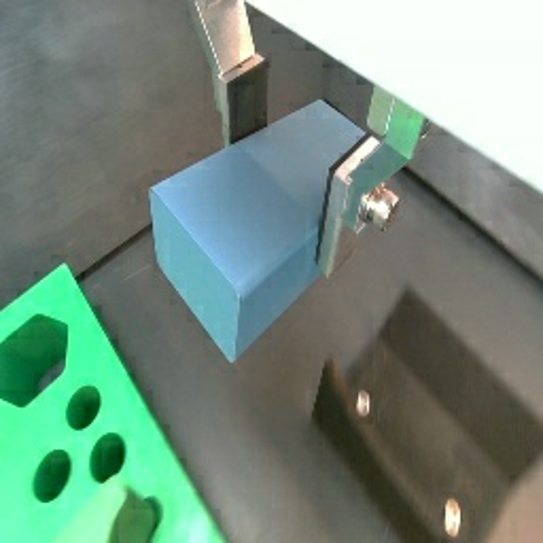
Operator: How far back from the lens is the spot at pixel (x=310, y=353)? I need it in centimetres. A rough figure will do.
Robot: The spot at pixel (x=310, y=353) sits about 28 centimeters away.
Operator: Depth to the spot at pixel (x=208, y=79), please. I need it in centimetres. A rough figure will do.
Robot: Maybe 35 centimeters.
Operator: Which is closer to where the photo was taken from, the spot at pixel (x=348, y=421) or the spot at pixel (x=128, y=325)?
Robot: Should be the spot at pixel (x=348, y=421).
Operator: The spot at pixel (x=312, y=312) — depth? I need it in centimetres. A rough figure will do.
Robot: The depth is 30 centimeters.
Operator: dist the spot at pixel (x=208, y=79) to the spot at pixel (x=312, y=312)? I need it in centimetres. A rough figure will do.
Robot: Around 21 centimeters.
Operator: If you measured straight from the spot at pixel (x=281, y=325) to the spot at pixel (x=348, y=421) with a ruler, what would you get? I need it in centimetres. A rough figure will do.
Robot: Roughly 10 centimeters.
